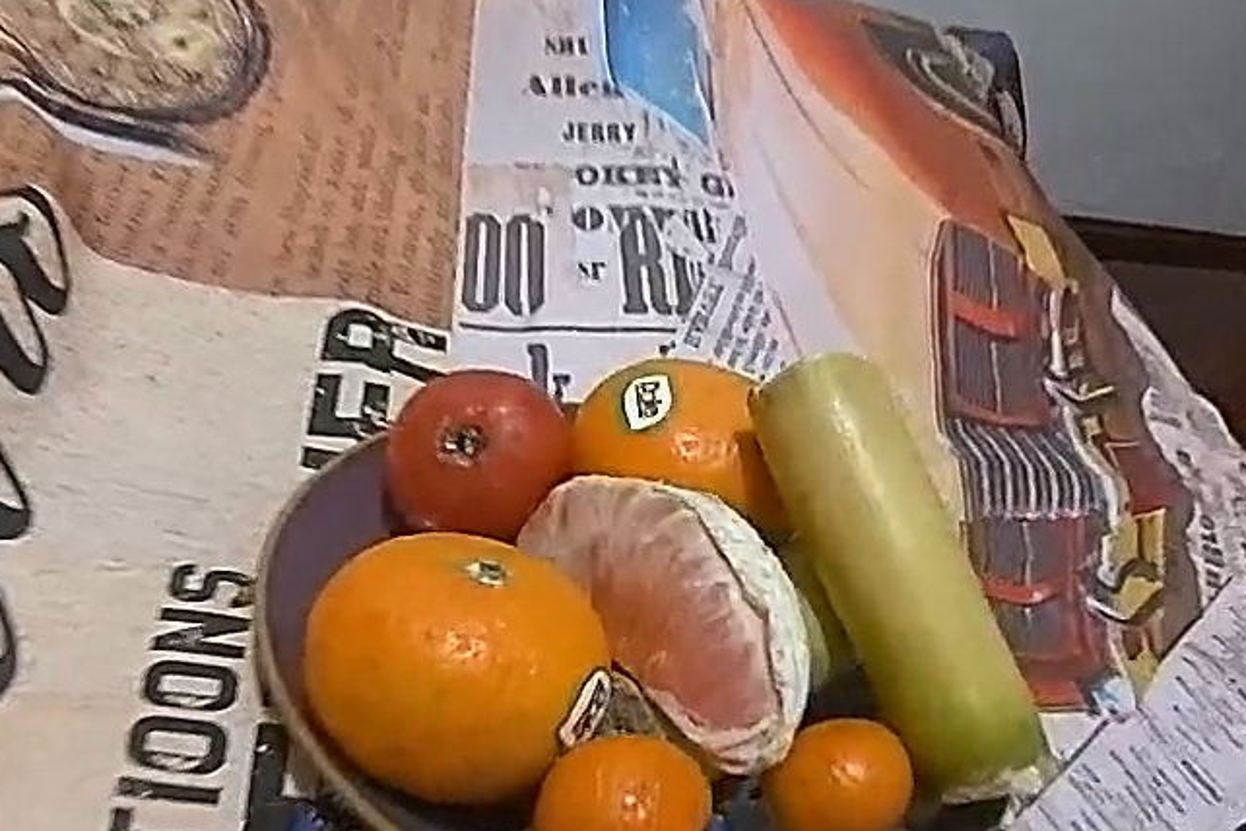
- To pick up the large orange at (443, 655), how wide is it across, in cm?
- roughly 5.5 centimeters
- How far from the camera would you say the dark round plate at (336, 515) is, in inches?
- roughly 12.0 inches
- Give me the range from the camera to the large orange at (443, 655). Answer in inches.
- roughly 9.0 inches
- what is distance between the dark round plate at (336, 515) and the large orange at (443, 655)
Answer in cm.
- roughly 8.8 centimeters
